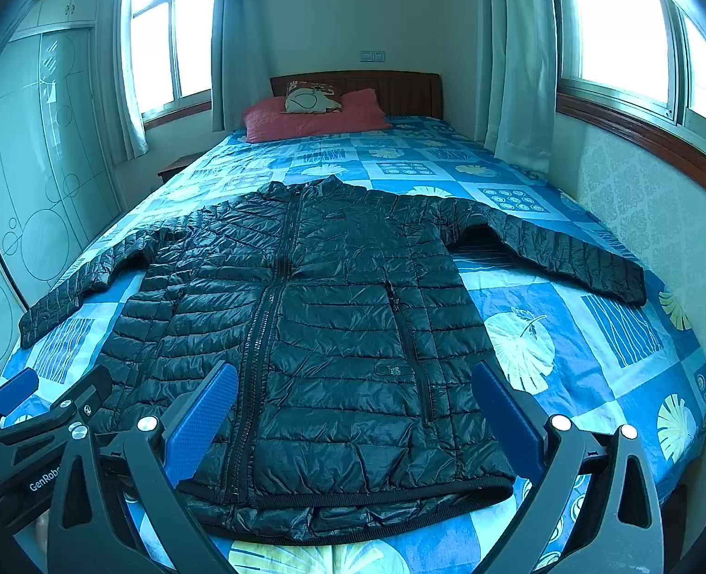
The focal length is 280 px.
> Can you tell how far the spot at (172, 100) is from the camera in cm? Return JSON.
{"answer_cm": 155.6}
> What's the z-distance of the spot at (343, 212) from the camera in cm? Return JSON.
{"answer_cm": 55.4}
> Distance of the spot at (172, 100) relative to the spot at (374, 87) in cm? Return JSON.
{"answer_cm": 161.0}
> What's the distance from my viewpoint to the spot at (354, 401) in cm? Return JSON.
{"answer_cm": 23.8}
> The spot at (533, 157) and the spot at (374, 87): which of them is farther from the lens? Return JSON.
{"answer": "spot at (374, 87)"}
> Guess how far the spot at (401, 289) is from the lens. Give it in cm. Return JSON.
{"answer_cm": 36.9}
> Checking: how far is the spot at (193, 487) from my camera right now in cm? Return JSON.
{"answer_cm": 15.0}
